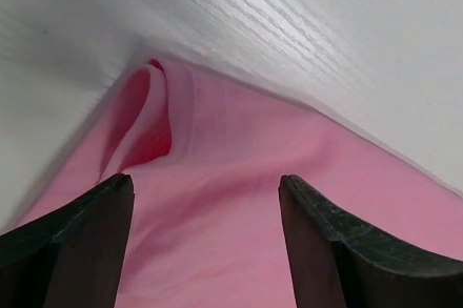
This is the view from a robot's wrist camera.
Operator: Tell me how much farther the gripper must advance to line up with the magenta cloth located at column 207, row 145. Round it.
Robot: 3 centimetres
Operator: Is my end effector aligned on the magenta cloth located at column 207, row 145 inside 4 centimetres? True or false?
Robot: true
